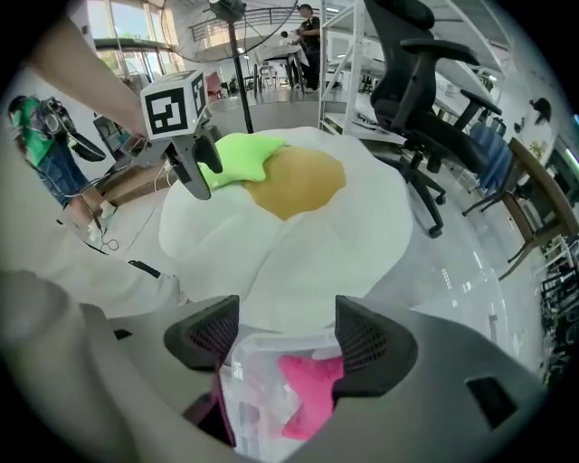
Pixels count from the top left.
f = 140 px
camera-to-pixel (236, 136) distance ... 17.3 in.
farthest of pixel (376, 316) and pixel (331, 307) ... Pixel (331, 307).
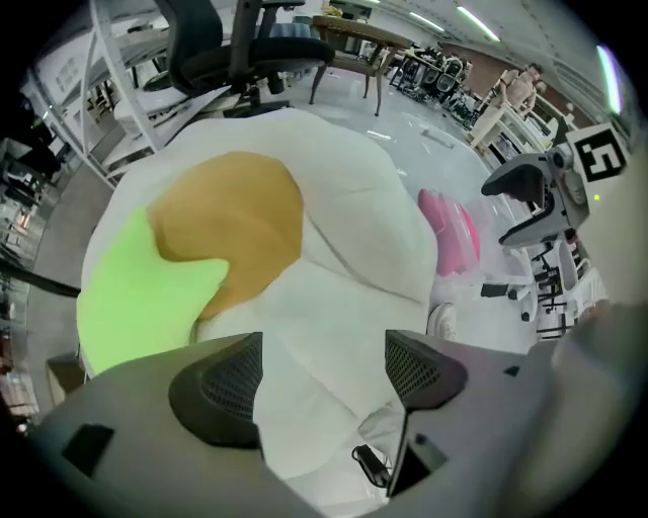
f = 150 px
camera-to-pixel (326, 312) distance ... 10.5 in.
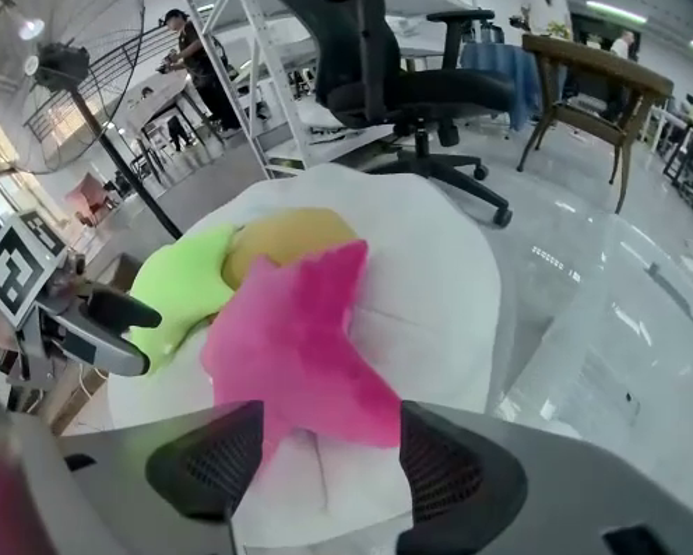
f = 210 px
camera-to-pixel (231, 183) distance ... 47.2 in.
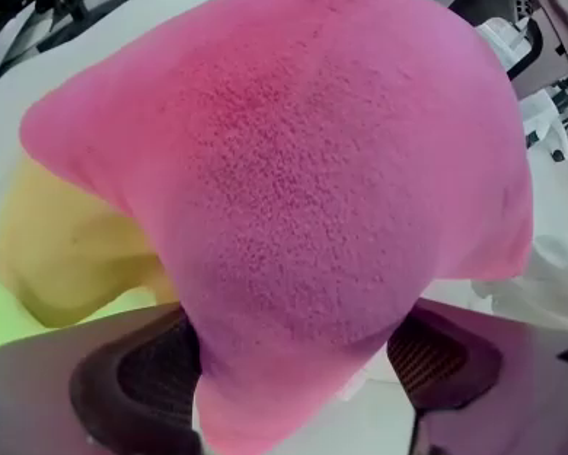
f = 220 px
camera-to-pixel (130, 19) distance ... 7.8 in.
